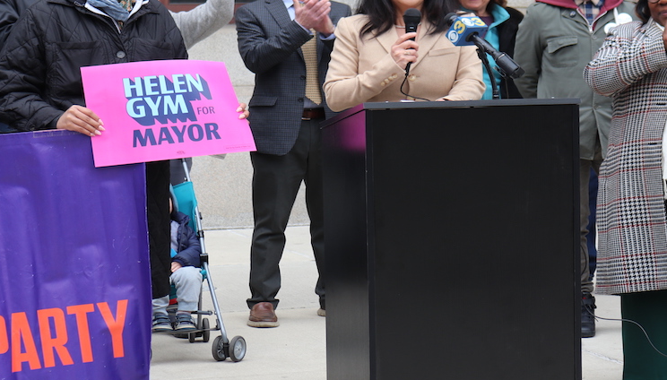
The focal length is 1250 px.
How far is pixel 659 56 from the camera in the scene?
4992 mm

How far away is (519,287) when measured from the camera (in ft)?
13.9

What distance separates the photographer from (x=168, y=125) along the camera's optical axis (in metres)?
4.72

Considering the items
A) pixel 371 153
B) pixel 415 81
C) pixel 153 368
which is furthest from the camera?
pixel 153 368

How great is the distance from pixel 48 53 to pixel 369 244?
5.02 feet

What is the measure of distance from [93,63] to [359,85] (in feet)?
3.32

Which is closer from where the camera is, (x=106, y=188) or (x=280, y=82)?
(x=106, y=188)

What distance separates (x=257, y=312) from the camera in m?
7.04

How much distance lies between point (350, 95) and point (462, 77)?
47cm

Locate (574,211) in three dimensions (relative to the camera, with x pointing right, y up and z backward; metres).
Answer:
(0.83, -0.08, -4.27)

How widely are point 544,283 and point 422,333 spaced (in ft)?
1.51

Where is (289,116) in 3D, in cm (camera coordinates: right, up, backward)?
(-25, 41, -703)

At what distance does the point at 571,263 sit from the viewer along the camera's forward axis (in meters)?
4.28

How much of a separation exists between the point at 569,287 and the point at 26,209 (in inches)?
75.7

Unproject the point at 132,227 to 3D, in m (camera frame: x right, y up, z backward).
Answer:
(-0.74, -0.14, -4.66)

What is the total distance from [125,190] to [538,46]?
9.91 feet

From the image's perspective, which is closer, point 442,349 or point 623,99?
point 442,349

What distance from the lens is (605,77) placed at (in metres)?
5.14

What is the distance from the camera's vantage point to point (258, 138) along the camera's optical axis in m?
7.06

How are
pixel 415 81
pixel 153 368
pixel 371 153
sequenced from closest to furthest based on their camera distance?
pixel 371 153
pixel 415 81
pixel 153 368

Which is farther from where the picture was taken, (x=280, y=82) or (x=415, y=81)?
(x=280, y=82)

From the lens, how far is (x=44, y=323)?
450 cm

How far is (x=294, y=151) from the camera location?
717 cm
